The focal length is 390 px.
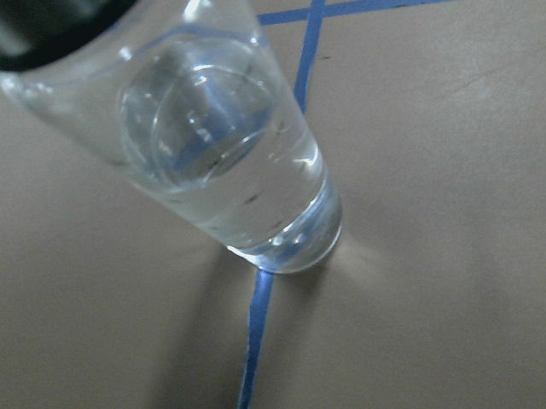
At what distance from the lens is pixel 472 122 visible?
0.199 meters

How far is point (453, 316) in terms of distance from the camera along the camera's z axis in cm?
17.1

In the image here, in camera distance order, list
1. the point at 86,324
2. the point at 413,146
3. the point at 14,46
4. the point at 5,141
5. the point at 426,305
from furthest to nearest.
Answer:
the point at 5,141
the point at 86,324
the point at 413,146
the point at 426,305
the point at 14,46

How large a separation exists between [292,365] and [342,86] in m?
0.156

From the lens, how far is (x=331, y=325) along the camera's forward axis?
0.186 metres

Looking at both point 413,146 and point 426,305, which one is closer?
point 426,305

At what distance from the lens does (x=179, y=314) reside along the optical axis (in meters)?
0.214

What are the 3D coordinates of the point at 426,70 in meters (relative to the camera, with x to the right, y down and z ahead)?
(0.084, -0.074, 0.218)

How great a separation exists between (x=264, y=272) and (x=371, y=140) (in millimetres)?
91

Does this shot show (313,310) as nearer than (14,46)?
No

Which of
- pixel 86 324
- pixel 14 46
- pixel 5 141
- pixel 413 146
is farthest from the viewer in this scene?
pixel 5 141

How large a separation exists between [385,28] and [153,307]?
0.212 m

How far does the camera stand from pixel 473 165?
191mm

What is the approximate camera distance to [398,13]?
0.238m

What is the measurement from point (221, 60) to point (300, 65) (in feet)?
0.477

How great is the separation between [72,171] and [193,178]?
208mm

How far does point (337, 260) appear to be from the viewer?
196 mm

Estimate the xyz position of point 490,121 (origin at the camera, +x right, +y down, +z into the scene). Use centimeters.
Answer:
(10.8, -4.1, 19.6)

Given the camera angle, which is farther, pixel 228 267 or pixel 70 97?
pixel 228 267

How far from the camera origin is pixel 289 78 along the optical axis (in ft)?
0.813

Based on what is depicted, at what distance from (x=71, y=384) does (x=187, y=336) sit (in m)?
0.076

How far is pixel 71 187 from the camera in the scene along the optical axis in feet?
0.908

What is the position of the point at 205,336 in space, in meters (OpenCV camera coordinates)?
(-0.036, 0.069, 0.204)
